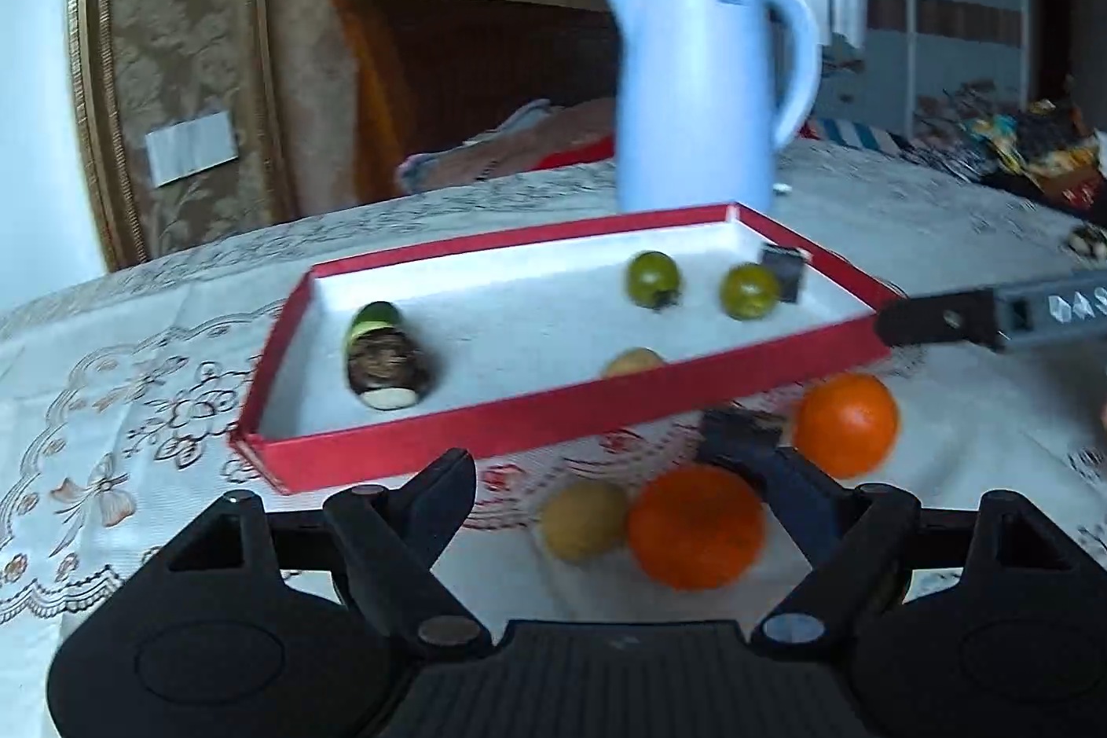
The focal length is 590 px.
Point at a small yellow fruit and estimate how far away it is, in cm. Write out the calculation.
Position in the image: (582, 519)
Endpoints: (543, 539), (628, 499)
Size in the image = sqrt((628 - 543)^2 + (539 - 499)^2) = 94 px
Real size: about 3.2 cm
Distance from the camera = focal length * real size / size in the image = 590 * 3.2 / 94 = 20.1 cm
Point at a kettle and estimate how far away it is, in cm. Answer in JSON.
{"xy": [705, 128], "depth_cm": 47.6}
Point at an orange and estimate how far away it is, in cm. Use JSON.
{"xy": [696, 526], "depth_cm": 17.0}
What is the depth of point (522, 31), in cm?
169.4
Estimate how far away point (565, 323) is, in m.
0.35
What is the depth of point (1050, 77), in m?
2.81
